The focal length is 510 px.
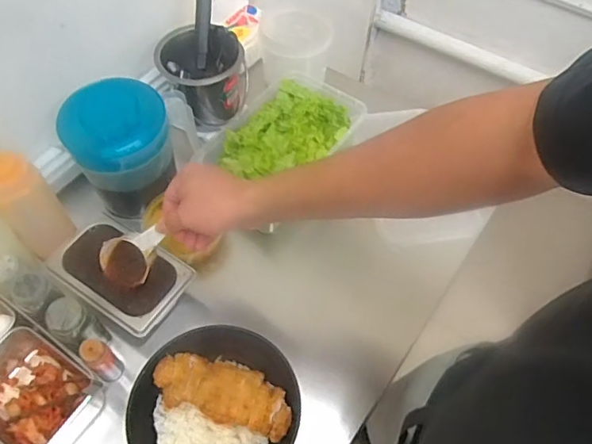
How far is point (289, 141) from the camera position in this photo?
0.717 meters

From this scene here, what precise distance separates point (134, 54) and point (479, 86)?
1.187 m

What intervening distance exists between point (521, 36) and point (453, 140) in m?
1.204

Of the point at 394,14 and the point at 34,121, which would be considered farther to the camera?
the point at 394,14

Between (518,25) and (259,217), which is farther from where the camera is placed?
(518,25)

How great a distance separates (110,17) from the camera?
2.517 feet

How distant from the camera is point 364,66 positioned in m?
1.722

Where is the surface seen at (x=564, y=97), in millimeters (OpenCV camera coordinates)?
(173, -80, 330)

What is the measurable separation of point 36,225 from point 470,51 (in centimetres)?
129.2

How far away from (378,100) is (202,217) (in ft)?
4.229

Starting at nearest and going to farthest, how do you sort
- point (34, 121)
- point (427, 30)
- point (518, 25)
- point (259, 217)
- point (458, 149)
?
1. point (458, 149)
2. point (259, 217)
3. point (34, 121)
4. point (518, 25)
5. point (427, 30)

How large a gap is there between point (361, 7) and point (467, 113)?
1434mm

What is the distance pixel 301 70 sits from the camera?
0.798 m

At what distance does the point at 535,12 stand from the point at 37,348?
136.3cm

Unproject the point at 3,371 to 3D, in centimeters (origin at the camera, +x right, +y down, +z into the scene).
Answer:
(-34.8, 17.8, 61.0)

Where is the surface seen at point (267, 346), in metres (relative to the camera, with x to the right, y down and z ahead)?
(-0.032, 0.142, 0.581)

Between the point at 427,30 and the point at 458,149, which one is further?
the point at 427,30

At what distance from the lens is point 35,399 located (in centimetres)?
59.7

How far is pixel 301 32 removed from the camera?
0.897m

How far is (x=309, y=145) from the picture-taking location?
718 millimetres

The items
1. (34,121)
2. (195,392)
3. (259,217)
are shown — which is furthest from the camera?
(34,121)

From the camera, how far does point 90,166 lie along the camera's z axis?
0.638 metres

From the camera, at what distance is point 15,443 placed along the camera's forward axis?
22.20 inches
